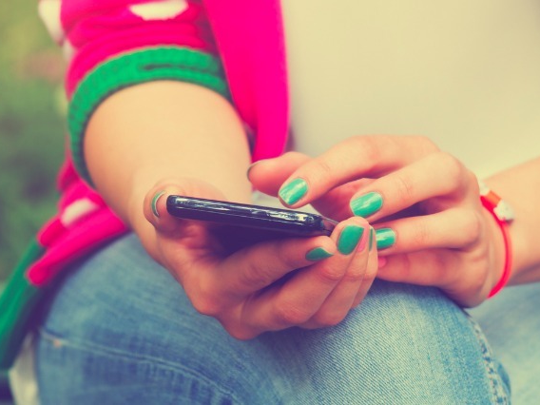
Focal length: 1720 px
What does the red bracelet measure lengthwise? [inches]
2.5
